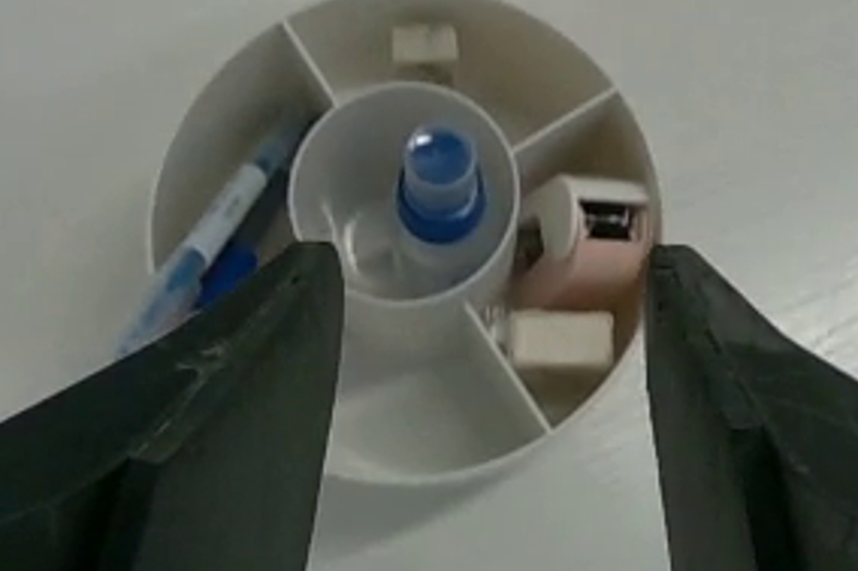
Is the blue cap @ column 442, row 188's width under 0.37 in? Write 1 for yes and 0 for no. 0
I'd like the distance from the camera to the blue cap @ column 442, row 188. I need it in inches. 11.3 in
